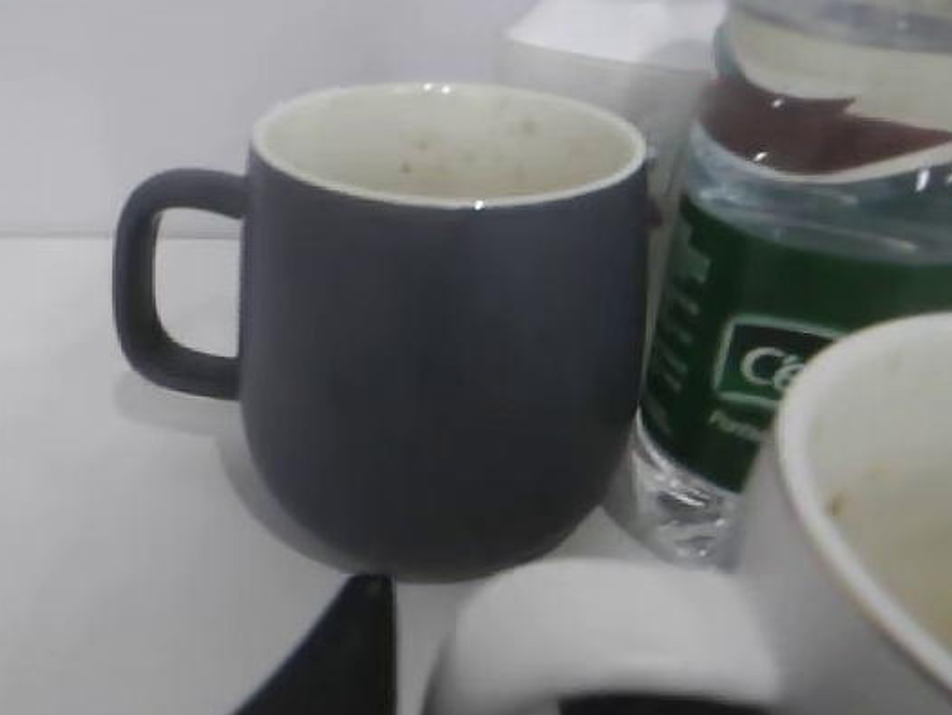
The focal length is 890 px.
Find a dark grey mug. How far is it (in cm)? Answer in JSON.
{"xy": [440, 341], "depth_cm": 15.4}
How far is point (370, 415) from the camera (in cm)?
16.3
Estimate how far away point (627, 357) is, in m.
0.180
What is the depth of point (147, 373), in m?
0.214
